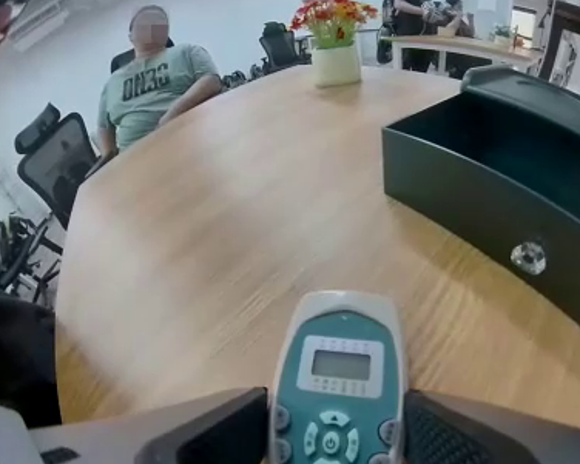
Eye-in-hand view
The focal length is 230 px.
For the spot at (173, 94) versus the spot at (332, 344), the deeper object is the spot at (173, 94).
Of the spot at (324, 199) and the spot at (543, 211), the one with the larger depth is the spot at (324, 199).
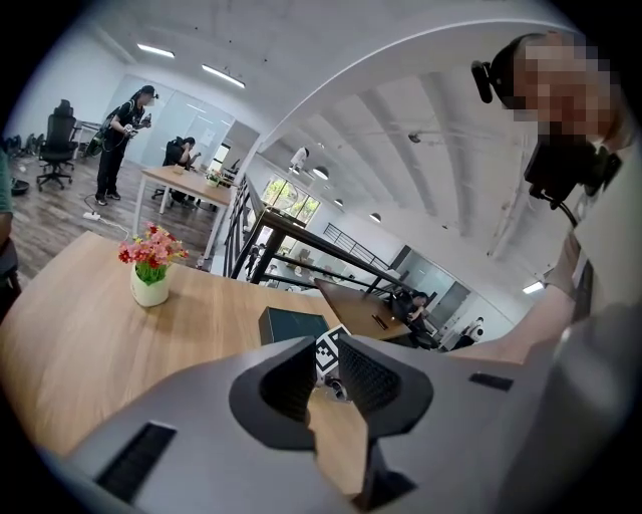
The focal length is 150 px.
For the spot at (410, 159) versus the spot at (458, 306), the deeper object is the spot at (458, 306).
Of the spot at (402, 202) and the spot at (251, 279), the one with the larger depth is the spot at (402, 202).
